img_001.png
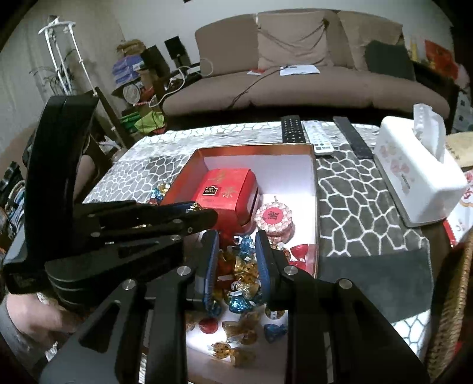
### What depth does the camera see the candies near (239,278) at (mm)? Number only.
186

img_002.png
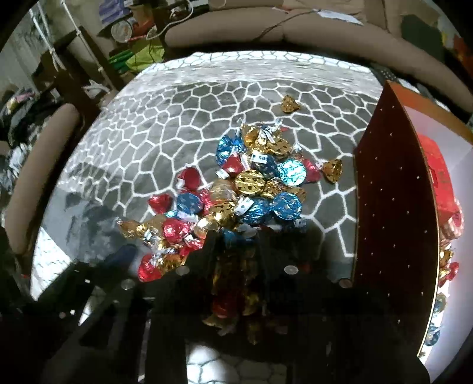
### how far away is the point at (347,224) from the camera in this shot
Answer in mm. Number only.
135

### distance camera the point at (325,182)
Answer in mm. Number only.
155

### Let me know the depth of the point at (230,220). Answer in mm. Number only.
131

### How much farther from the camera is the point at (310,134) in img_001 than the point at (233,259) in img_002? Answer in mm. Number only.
239

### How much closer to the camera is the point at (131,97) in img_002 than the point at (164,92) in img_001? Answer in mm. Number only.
751

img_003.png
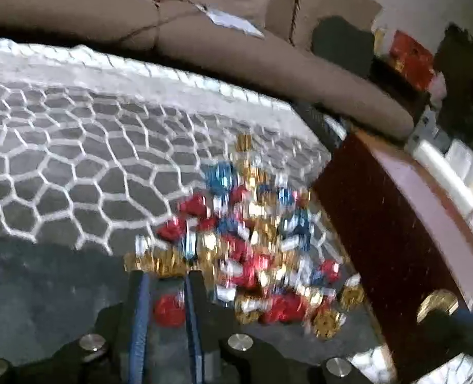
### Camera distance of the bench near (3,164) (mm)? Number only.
209

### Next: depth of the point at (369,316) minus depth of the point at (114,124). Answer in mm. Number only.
-45

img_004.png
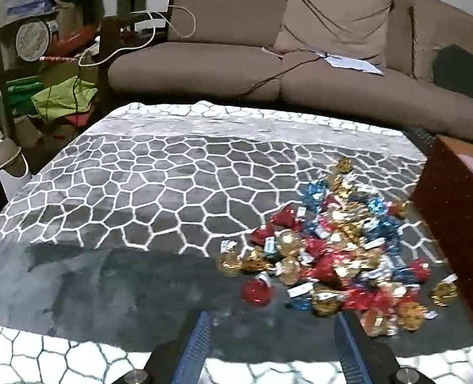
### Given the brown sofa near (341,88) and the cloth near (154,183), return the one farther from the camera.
brown sofa

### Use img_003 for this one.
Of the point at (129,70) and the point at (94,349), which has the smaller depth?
point at (94,349)

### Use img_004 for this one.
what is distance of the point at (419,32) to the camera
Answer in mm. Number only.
1218

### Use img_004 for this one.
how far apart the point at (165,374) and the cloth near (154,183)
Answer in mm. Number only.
281

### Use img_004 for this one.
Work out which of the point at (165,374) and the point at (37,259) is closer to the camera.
point at (165,374)

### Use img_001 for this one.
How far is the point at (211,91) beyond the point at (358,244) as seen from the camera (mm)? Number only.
750

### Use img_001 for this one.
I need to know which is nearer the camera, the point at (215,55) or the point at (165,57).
point at (215,55)

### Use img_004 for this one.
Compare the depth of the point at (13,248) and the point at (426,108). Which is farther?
point at (426,108)

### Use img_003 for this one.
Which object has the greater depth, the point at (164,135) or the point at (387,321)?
point at (164,135)

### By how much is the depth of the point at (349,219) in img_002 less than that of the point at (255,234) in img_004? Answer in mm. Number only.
130

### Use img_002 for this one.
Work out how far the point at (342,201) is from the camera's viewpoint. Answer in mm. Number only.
144

